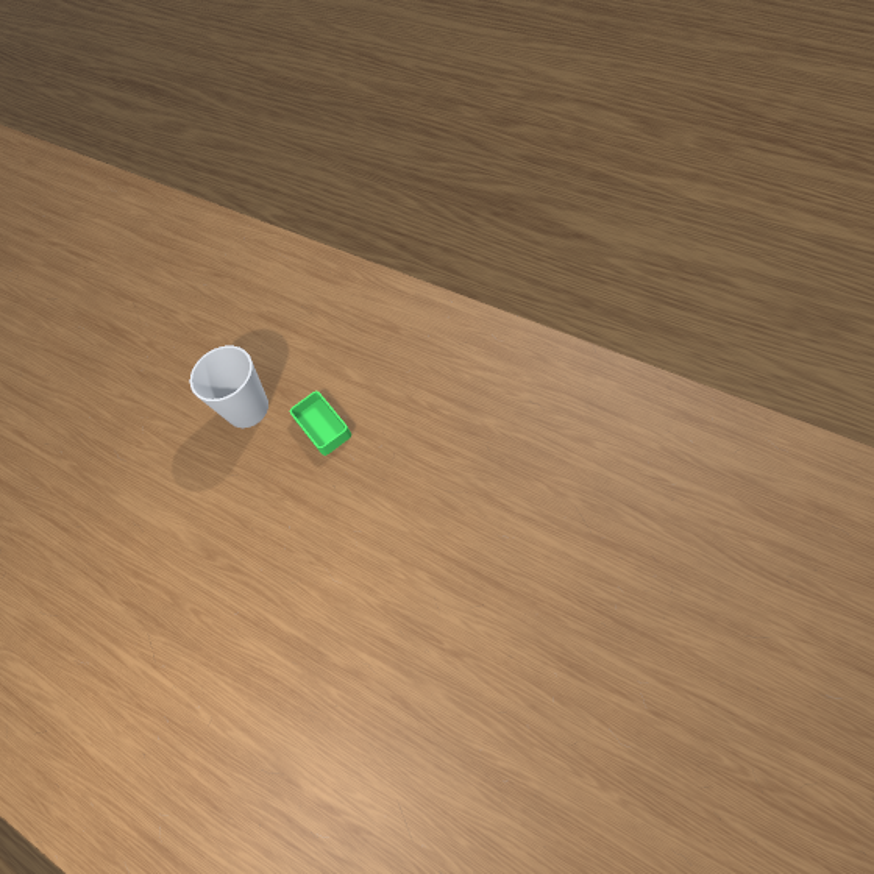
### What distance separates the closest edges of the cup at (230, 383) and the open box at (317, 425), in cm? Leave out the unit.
3.7

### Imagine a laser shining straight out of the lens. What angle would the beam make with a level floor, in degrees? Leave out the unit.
57

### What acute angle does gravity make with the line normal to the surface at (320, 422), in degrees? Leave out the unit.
0

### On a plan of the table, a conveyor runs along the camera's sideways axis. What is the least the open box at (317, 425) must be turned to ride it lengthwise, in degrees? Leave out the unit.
54

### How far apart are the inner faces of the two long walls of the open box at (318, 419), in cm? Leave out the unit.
3.8

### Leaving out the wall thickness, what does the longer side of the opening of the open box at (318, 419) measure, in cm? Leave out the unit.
7.0

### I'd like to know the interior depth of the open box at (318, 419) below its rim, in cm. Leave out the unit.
1.5

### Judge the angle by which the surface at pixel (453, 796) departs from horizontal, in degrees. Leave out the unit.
0

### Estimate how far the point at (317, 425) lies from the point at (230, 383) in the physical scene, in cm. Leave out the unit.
12.7

